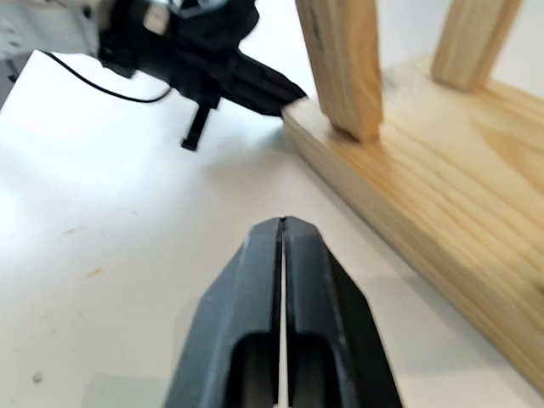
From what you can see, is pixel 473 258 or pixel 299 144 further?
pixel 299 144

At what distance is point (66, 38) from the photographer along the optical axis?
15.8 cm

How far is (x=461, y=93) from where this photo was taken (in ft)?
0.594

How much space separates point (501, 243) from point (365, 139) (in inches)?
3.42

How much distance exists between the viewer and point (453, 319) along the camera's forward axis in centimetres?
11.3

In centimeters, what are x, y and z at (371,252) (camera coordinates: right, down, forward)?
(5.0, 1.9, 13.6)

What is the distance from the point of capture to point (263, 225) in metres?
0.087

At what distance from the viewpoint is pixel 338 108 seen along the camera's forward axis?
0.155m

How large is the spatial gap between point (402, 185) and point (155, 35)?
17.6cm

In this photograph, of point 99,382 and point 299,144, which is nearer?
point 99,382

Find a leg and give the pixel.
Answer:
[340, 67]

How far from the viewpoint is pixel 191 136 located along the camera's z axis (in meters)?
0.190

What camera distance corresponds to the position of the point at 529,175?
12.7 centimetres

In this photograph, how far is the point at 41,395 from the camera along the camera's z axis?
0.368 ft

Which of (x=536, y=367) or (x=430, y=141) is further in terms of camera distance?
(x=430, y=141)

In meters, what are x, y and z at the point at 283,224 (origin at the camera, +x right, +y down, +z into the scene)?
(0.003, 0.003, 0.089)

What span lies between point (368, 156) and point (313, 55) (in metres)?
0.065

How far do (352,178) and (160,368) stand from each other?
134mm
